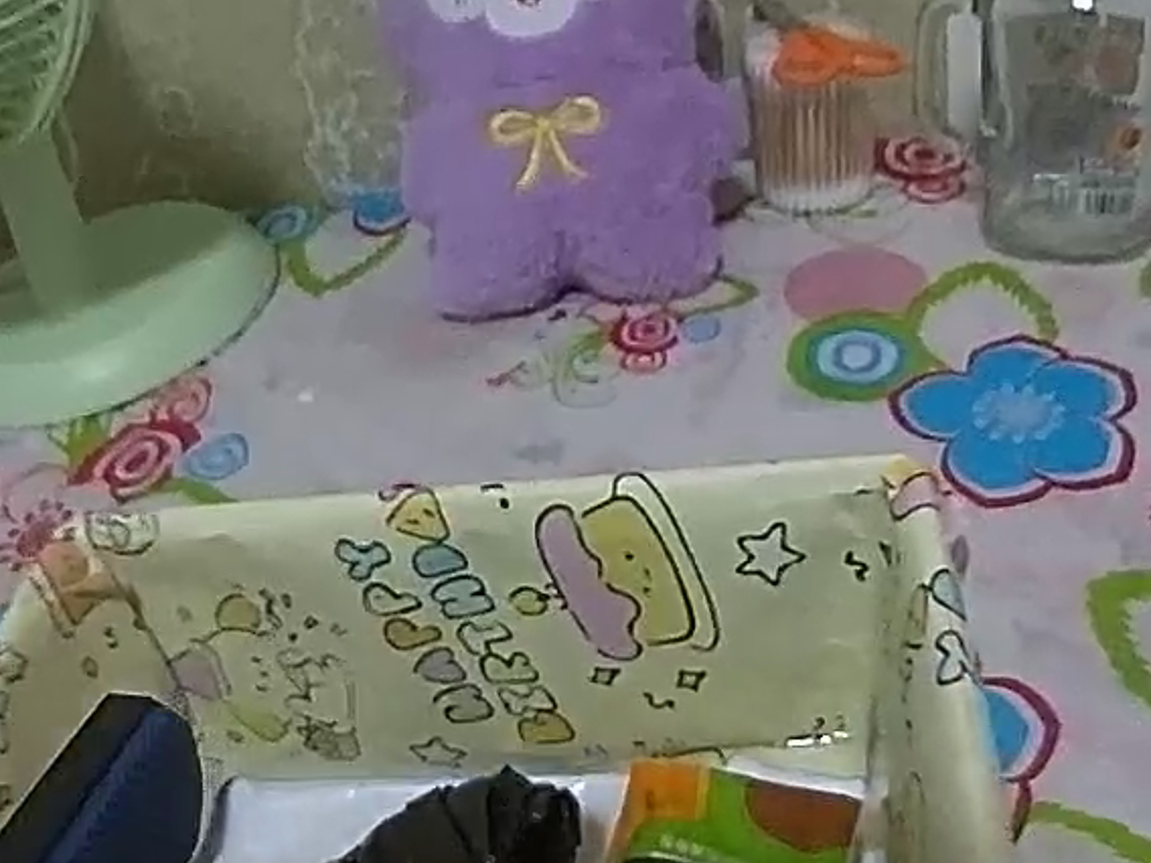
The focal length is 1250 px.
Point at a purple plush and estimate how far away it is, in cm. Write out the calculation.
Location: (566, 132)
Opposite edges: (404, 75), (696, 38)
Size in pixels = √((696 - 404)² + (75 - 38)²) = 294 px
Physical size ≈ 11.8 cm
Distance from the camera = focal length · physical size / size in pixels = 1250 · 11.8 / 294 = 50.2 cm
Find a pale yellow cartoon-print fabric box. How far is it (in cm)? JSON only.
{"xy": [588, 624], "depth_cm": 26.2}
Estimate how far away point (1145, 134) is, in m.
0.45
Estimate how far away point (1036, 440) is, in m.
0.40
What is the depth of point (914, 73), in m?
0.58
